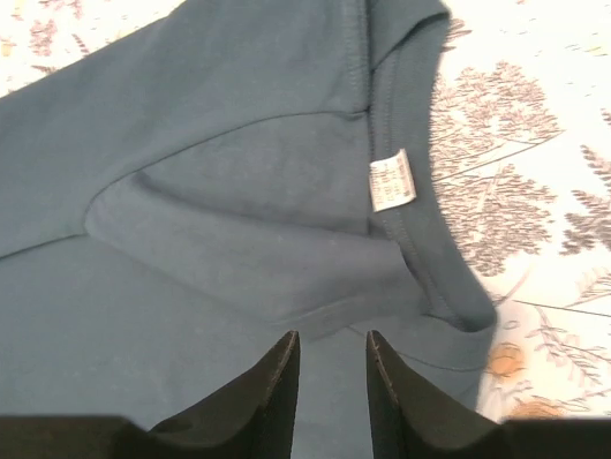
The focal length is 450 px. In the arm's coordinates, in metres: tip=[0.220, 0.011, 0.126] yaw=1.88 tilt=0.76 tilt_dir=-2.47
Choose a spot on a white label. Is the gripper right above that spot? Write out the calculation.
White label: at (390, 179)
Where the gripper would land: (397, 284)
Offset right in the picture: about -0.004 m
Offset up in the picture: about 0.057 m
Picture right, in the arm's axes = (cos(yaw), sin(yaw)) = (cos(1.88), sin(1.88)) = (-0.304, 0.953)
Picture up, in the arm's axes = (-sin(yaw), cos(yaw)) = (-0.953, -0.304)
Move = offset right * picture right + offset up * picture up = -0.004 * (-0.304, 0.953) + 0.057 * (-0.953, -0.304) = (-0.053, -0.021) m
Goal = tip + move = (0.220, 0.011) + (-0.053, -0.021) = (0.167, -0.010) m
Distance to move = sqrt((-0.053)^2 + (-0.021)^2) = 0.057 m
Lined up (within 0.02 m)? 0.057 >= 0.02, so no
